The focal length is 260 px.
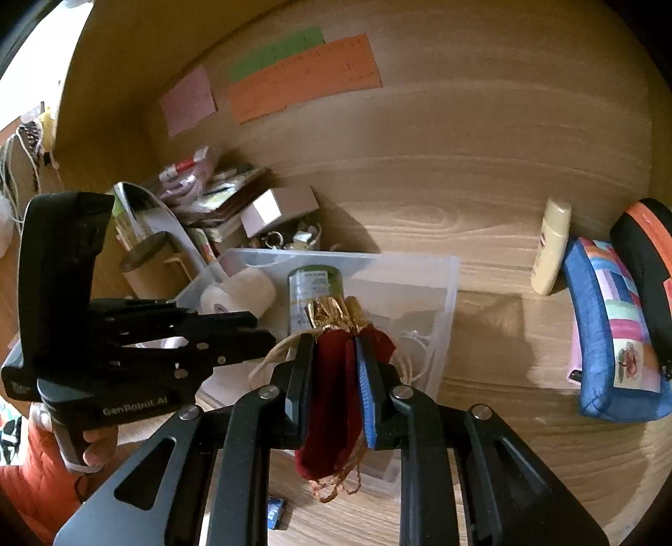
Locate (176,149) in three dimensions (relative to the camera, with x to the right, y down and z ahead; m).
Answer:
(-0.277, -0.229, 0.352)

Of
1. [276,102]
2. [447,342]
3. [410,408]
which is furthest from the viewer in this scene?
[276,102]

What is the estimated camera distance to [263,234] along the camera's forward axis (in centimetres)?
30.3

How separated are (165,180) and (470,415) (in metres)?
0.411

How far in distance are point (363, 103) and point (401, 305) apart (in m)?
0.202

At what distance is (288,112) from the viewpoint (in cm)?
25.0

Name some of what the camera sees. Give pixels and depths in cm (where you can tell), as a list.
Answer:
- black-orange case [647,248]
- brown mug [147,265]: 26.5 cm
- clear plastic bin [445,294]
- cream tape roll [240,290]: 24.0 cm
- blue patchwork pouch [609,336]
- cream tube [550,244]: 17.0 cm

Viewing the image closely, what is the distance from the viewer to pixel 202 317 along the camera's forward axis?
0.524 feet

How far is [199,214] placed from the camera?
0.880 ft

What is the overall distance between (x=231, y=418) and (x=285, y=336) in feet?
0.635

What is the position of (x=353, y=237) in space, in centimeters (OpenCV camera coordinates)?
(2.6, -5.3, 32.4)

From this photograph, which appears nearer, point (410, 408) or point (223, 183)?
point (410, 408)

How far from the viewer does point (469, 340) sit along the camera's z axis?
0.198m

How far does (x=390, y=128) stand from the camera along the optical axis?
0.721 ft

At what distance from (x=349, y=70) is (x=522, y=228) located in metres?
0.240

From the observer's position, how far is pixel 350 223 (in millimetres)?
315

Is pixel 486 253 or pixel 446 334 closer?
pixel 446 334

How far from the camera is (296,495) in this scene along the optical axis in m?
0.130
